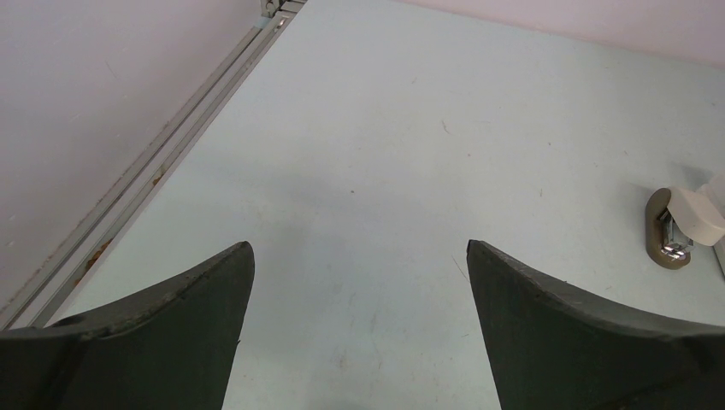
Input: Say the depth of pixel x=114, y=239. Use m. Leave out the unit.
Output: 0.262
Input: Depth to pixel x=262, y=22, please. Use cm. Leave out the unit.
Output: 50.2
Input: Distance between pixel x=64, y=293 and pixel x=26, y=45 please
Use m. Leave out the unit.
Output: 0.168
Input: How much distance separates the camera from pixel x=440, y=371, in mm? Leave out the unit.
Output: 220
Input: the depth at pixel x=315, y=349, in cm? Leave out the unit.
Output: 22.2
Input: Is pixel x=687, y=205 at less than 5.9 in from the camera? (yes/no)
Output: no
